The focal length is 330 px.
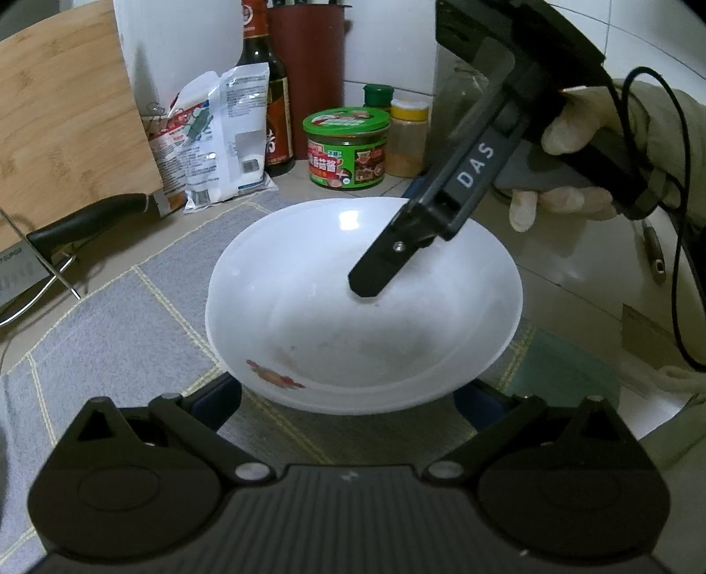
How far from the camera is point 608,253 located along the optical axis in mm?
310

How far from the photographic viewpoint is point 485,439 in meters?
0.07

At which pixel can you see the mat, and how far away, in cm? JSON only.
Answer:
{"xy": [110, 318], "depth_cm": 22.8}

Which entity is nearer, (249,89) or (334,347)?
(334,347)

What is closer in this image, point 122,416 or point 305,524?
point 305,524

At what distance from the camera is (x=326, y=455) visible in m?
0.17

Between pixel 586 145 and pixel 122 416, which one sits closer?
pixel 122 416

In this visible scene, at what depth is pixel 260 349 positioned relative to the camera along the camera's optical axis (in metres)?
0.16

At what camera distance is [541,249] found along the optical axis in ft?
1.00

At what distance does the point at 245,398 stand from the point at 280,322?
0.06m

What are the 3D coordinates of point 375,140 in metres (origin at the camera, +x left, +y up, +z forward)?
(-0.029, 0.171, 0.334)

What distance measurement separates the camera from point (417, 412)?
184 millimetres

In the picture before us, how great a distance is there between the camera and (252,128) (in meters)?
0.32

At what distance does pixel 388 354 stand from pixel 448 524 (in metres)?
0.11

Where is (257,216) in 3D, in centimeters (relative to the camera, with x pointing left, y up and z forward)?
(9.6, 8.3, 32.8)

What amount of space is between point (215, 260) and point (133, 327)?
9.6 cm

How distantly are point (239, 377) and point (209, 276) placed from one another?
0.17m

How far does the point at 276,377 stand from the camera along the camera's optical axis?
140mm
